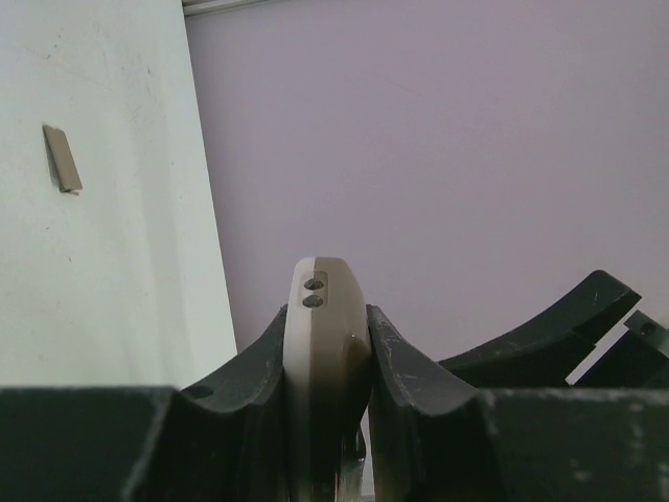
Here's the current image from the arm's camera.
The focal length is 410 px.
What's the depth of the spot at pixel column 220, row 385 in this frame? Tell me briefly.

7.8 cm.

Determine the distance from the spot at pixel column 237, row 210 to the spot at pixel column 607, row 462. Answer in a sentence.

The distance is about 80.6 cm.

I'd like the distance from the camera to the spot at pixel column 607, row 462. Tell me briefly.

Maybe 3.0 cm.

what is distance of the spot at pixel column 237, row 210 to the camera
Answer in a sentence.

The spot at pixel column 237, row 210 sits about 80.0 cm away.

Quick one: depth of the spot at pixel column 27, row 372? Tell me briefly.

29.8 cm from the camera.

